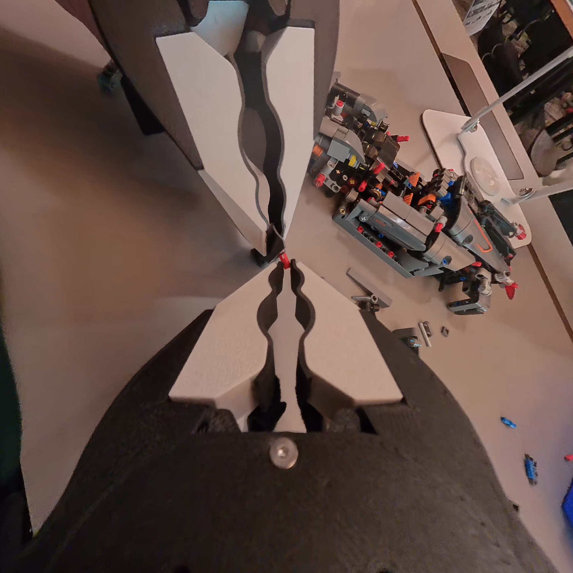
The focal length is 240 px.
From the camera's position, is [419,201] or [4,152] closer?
[4,152]

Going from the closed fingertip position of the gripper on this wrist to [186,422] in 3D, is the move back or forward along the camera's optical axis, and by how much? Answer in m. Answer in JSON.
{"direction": "back", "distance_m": 0.094}

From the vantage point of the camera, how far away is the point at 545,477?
10.06 inches

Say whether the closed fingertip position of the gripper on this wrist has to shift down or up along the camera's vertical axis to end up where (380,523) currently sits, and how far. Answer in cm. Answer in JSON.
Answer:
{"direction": "down", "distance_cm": 5.5}

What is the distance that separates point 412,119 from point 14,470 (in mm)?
482

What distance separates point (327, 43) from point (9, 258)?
18.8 cm

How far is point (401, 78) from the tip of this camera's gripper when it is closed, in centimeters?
38.0

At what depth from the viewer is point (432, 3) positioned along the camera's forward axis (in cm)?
46.8

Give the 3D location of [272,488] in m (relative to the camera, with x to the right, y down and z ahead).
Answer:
(-0.003, 0.037, 0.044)

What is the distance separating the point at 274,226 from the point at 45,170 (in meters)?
0.139

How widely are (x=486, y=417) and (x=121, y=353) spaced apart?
32.7 cm

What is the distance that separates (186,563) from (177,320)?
5.04 inches

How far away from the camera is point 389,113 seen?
310 millimetres

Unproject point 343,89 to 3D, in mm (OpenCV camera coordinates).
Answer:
(49, -172, 210)

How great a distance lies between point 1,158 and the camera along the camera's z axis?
0.443 ft

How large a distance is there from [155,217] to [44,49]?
0.131 m

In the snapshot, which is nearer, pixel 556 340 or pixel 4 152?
pixel 4 152

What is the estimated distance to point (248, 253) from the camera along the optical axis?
182 mm

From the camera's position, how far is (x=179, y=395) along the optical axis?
64mm

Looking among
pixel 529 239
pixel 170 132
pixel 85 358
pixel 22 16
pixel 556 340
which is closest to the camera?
pixel 170 132

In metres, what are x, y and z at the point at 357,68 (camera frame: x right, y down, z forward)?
(0.089, -0.276, 0.304)

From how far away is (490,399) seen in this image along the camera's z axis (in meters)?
0.251

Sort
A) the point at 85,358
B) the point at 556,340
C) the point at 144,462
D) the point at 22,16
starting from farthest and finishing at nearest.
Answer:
the point at 556,340 → the point at 22,16 → the point at 85,358 → the point at 144,462

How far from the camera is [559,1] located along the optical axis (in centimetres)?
103.0

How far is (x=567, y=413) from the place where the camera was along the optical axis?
0.303 m

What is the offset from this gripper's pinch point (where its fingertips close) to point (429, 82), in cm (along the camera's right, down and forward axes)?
(22.3, -30.6, 22.5)

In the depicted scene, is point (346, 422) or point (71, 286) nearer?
point (346, 422)
